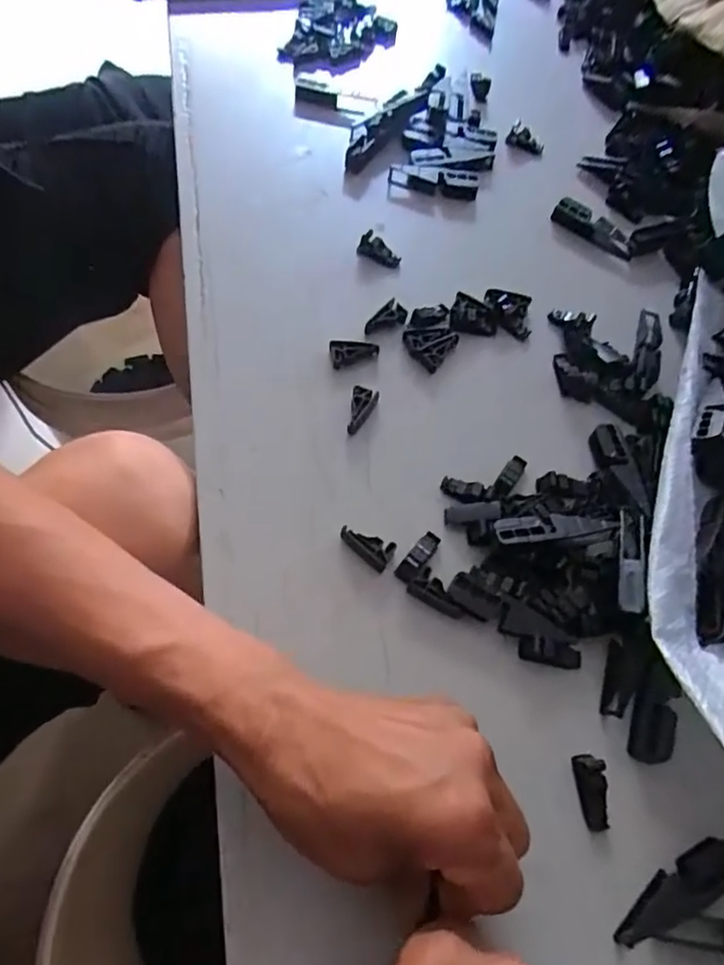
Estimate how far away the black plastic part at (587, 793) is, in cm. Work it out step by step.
Edges: (587, 754), (596, 832)
Physical size ≈ 3.6 cm
Size in pixels = √((596 − 587)² + (832 − 754)²) = 79 px
Focal length ≈ 610 px
Distance = focal length × physical size ÷ size in pixels = 610 × 3.6 ÷ 79 = 27.8 cm
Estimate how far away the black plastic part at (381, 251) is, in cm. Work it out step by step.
Edges: (359, 240), (400, 258)
Physical size ≈ 3.0 cm
Size in pixels = √((400 − 359)² + (258 − 240)²) = 45 px
Distance = focal length × physical size ÷ size in pixels = 610 × 3.0 ÷ 45 = 40.7 cm
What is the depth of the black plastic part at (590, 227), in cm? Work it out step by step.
Edges: (552, 210), (631, 255)
Physical size ≈ 6.5 cm
Size in pixels = √((631 − 552)² + (255 − 210)²) = 91 px
Distance = focal length × physical size ÷ size in pixels = 610 × 6.5 ÷ 91 = 43.6 cm
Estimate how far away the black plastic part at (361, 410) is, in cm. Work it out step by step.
Edges: (363, 386), (351, 436)
Physical size ≈ 2.9 cm
Size in pixels = √((363 − 351)² + (436 − 386)²) = 51 px
Distance = focal length × physical size ÷ size in pixels = 610 × 2.9 ÷ 51 = 34.7 cm
